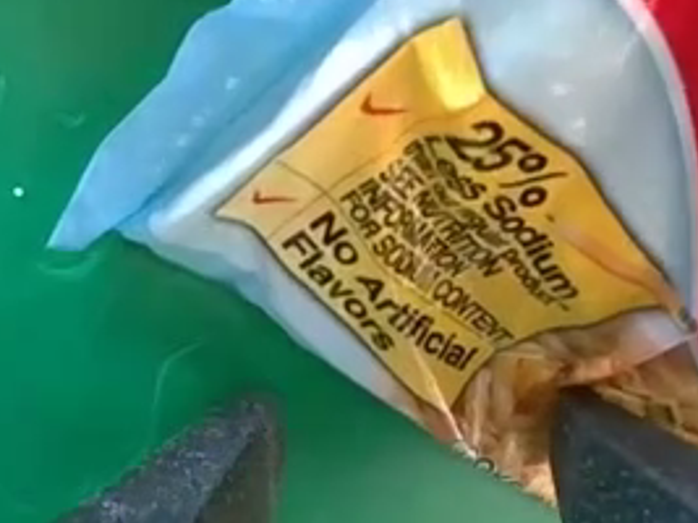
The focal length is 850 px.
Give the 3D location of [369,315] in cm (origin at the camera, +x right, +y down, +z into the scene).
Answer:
(0.2, 0.5, 8.2)

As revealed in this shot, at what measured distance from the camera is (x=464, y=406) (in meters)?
0.090

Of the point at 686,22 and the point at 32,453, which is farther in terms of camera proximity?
the point at 32,453

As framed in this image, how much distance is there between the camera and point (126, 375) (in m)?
0.095

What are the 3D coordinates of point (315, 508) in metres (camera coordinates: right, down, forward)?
(-0.004, 0.030, 0.103)

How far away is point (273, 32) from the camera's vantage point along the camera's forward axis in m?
0.070

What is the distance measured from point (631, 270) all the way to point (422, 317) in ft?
0.065

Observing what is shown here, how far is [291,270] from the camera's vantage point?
0.079m

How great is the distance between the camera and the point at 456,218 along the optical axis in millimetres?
75

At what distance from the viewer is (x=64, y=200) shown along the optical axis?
0.299 feet

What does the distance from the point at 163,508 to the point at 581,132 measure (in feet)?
0.153

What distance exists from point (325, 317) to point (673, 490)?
0.035 m

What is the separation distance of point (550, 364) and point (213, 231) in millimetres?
37

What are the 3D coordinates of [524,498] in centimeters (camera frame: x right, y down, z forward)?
(2.3, 3.2, 11.3)

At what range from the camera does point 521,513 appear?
0.113 metres

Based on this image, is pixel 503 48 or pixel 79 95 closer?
pixel 503 48

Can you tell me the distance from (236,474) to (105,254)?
2.9 cm

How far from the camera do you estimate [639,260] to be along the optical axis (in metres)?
0.075

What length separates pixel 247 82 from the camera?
0.236 feet

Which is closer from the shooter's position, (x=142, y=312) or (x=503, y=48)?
(x=503, y=48)
